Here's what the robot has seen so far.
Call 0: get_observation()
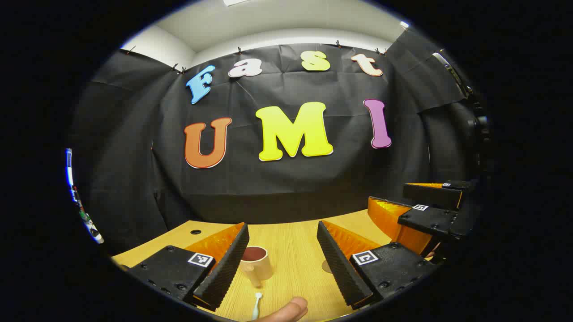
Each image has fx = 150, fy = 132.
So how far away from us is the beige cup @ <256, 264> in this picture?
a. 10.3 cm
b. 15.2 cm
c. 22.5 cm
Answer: c
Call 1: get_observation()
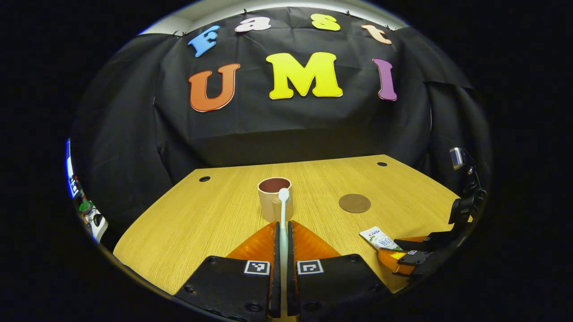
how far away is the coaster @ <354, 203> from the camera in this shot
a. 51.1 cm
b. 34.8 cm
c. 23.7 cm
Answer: b
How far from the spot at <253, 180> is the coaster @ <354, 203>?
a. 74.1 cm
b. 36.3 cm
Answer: b
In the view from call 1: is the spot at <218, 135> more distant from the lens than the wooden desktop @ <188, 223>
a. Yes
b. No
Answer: a
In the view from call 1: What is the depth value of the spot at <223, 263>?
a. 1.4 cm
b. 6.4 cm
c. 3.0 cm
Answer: b
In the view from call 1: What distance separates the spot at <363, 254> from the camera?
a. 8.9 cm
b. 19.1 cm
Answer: b
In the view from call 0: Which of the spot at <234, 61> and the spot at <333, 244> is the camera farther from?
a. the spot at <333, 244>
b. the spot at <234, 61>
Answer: b
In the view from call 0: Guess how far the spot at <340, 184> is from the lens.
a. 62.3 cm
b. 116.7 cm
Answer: a
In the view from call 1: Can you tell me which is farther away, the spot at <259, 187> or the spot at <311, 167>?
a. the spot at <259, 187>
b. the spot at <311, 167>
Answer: b
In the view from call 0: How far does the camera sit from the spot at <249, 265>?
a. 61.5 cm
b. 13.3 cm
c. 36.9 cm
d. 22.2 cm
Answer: d
